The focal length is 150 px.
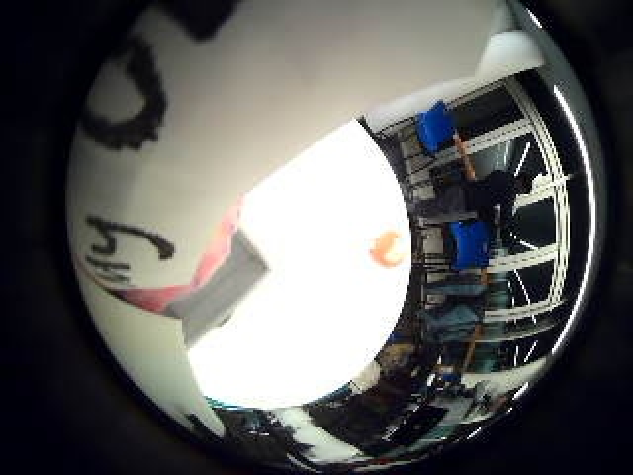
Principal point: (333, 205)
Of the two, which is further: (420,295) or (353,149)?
(420,295)

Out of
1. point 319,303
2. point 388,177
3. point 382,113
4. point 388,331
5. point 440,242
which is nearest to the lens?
point 319,303

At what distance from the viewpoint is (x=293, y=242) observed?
0.333 metres

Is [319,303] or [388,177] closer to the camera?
[319,303]

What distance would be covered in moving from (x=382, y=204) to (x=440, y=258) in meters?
2.014

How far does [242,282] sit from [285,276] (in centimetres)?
15.7

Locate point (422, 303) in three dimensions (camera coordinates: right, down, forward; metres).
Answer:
(1.401, 1.655, 1.846)

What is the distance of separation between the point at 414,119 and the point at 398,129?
12.11 inches

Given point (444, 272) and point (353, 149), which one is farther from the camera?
point (444, 272)

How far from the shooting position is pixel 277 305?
26.9 cm

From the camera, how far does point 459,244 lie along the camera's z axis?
43.07 inches

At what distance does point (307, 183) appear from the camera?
15.49 inches

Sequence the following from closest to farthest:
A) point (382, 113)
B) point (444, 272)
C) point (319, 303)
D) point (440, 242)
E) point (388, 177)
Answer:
point (319, 303) < point (388, 177) < point (444, 272) < point (382, 113) < point (440, 242)

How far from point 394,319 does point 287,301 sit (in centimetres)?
46.4

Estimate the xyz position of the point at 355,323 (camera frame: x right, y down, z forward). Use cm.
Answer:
(6.0, 37.4, 36.6)

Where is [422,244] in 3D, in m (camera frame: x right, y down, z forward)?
(1.420, 0.709, 2.143)

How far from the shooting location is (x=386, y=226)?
0.554 metres

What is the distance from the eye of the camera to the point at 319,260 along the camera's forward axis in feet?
1.178

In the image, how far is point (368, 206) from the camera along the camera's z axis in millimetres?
518

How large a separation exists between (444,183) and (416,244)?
1.087 m

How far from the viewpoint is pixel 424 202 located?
5.205 feet

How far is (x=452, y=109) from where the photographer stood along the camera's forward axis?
85.87 inches

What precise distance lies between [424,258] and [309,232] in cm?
232.2
